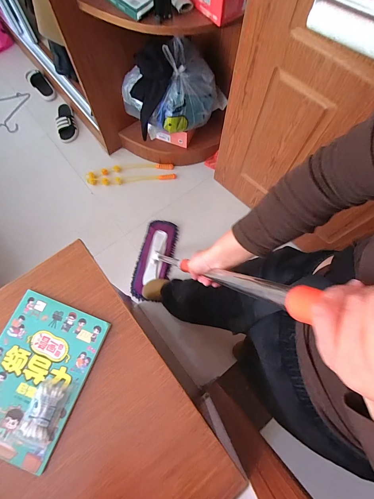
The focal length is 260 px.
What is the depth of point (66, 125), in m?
1.488
